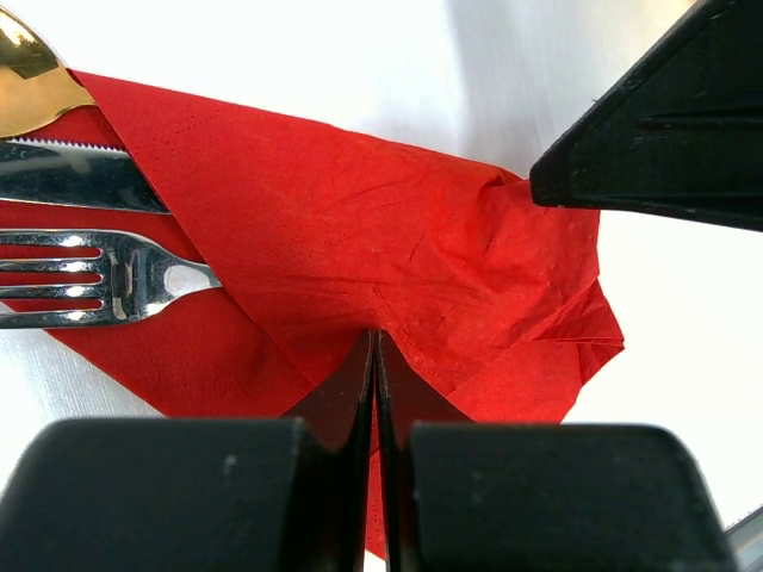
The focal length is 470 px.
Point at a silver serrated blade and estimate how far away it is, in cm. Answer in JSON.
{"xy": [72, 179], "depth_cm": 12.6}
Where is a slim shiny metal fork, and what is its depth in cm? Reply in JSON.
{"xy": [107, 274], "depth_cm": 12.9}
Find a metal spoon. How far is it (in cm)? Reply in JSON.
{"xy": [24, 72], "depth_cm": 11.9}
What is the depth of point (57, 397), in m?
0.13
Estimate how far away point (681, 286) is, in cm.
22.1
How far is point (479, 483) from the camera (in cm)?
3.2
